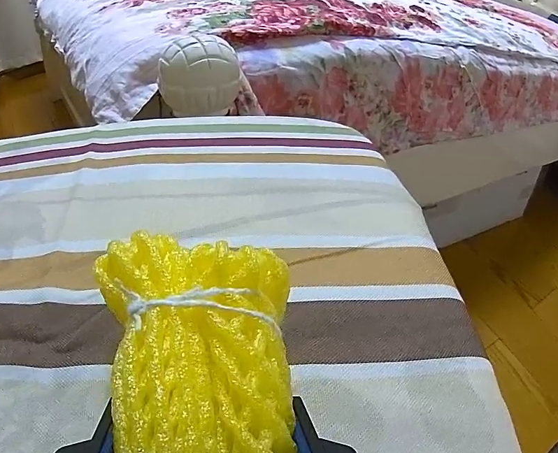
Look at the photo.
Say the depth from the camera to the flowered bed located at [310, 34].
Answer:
The flowered bed located at [310, 34] is at a depth of 57 cm.
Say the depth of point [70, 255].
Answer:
Point [70, 255] is at a depth of 17 cm.
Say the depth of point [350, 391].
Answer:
Point [350, 391] is at a depth of 14 cm.
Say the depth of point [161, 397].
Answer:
Point [161, 397] is at a depth of 8 cm.
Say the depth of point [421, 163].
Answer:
Point [421, 163] is at a depth of 82 cm.
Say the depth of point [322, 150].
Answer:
Point [322, 150] is at a depth of 27 cm.
